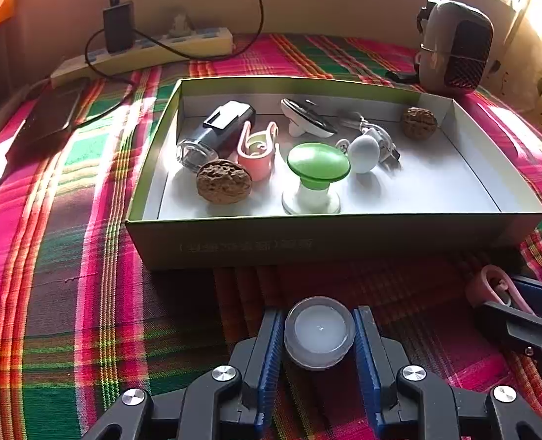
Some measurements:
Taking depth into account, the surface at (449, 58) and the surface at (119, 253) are 38.6 centimetres apart.
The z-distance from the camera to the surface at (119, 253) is 15.0 centimetres.
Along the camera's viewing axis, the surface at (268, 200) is 17.6 centimetres out.
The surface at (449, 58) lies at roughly 28.3 centimetres from the camera.
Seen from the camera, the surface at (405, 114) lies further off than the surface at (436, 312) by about 9.3 centimetres.
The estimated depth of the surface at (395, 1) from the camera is 43.4 centimetres.
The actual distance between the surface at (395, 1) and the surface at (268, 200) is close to 53.5 centimetres.
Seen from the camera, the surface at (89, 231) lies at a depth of 15.8 centimetres.
